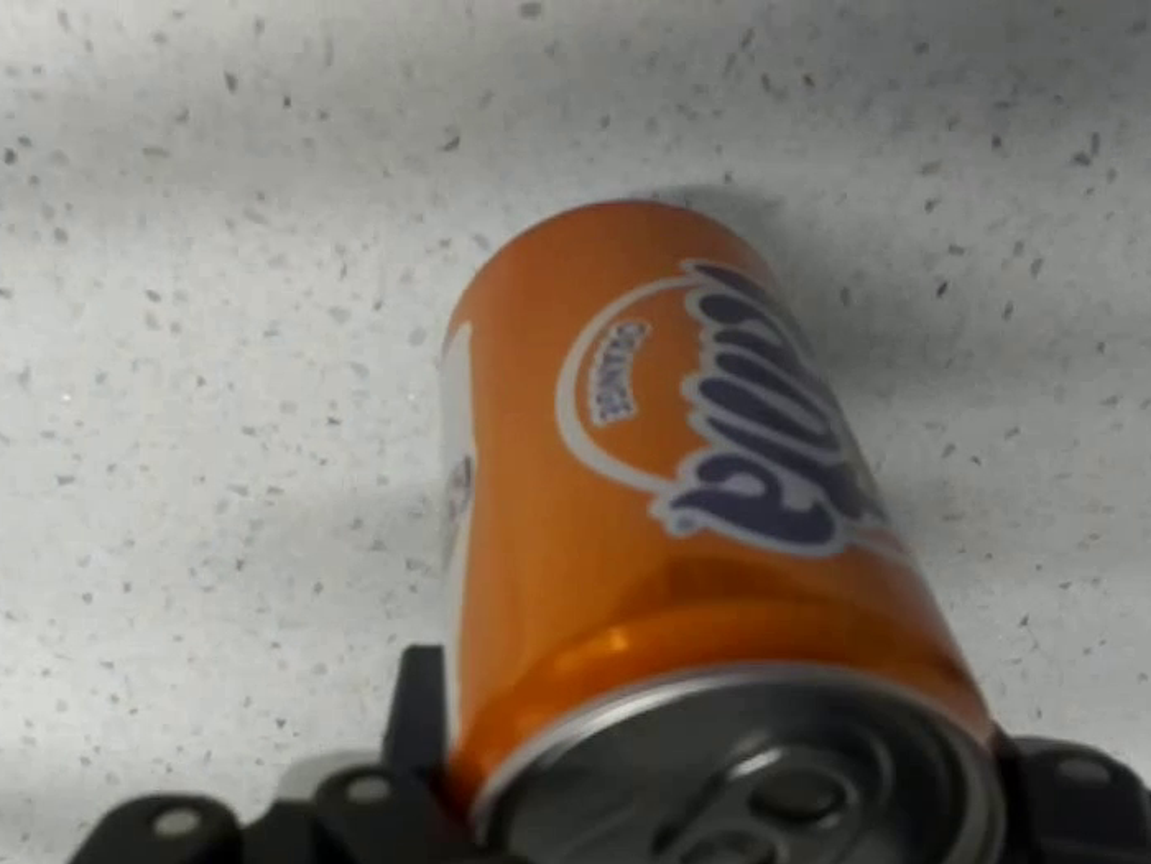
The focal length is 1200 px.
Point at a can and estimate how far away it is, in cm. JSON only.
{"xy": [719, 713], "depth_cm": 12.0}
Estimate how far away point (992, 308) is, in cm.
22.1
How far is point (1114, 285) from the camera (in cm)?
22.0
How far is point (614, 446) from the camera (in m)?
0.141
